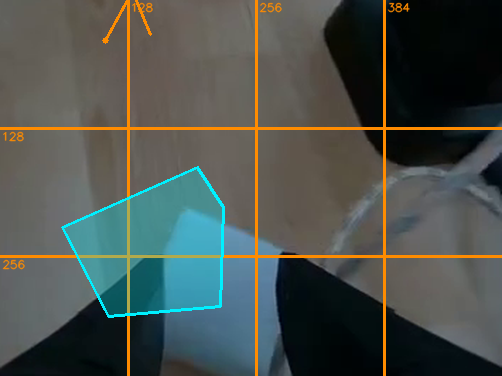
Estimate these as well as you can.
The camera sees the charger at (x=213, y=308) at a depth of 0.12 m.
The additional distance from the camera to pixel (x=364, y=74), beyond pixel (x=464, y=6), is 0.03 m.
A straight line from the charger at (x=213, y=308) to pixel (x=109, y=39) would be 0.12 m long.
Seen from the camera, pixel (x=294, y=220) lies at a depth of 0.17 m.
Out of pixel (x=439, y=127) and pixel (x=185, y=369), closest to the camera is pixel (x=185, y=369).
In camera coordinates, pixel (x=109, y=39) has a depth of 0.18 m.
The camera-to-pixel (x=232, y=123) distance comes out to 0.18 m.
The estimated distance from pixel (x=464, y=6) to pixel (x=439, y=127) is 0.04 m.
